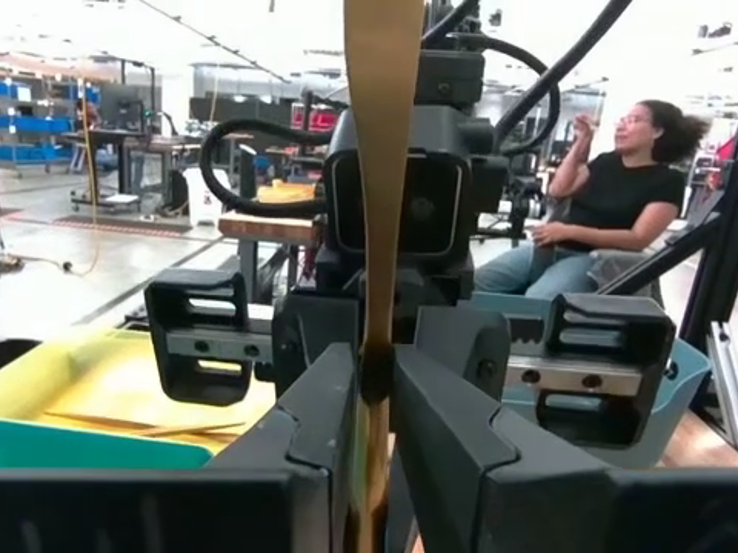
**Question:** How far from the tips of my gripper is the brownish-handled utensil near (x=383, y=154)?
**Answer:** around 4.6 centimeters

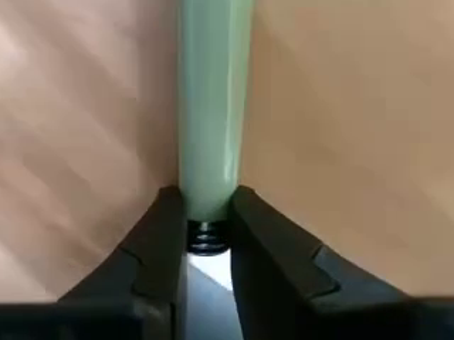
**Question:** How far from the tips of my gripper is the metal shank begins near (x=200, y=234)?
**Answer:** around 1.2 centimeters

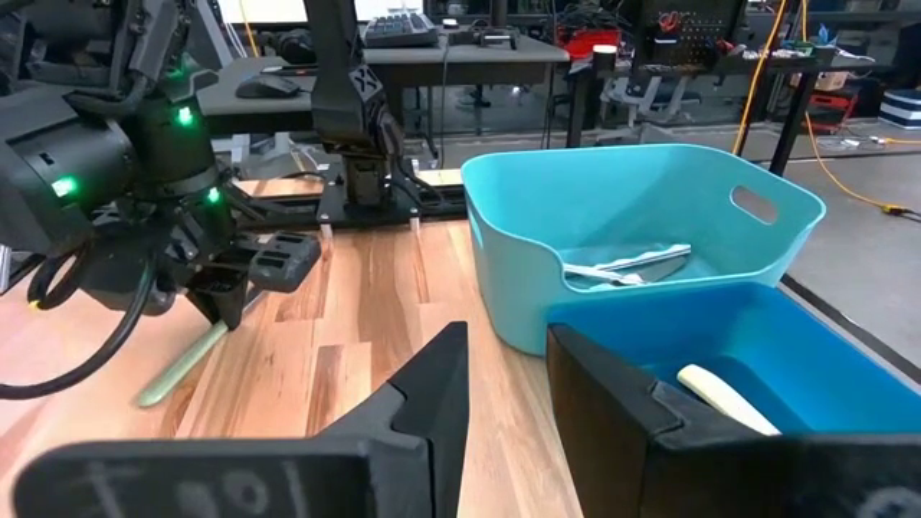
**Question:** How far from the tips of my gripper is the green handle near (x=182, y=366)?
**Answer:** around 36.2 centimeters

